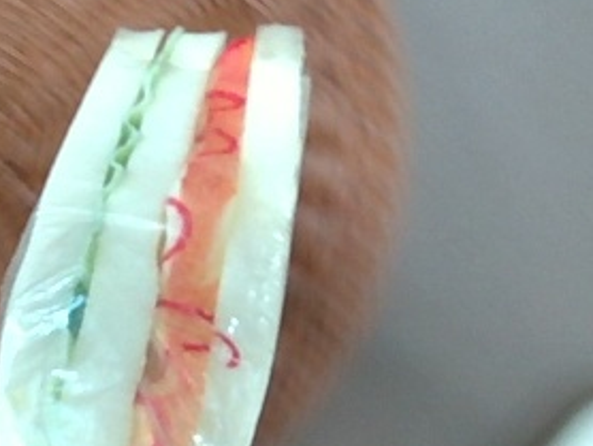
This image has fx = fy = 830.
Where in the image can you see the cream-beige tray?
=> I can't find the cream-beige tray in this picture.
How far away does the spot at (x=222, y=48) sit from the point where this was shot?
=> That's 6.8 inches.
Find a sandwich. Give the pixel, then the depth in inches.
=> (x=161, y=316), 5.2 inches
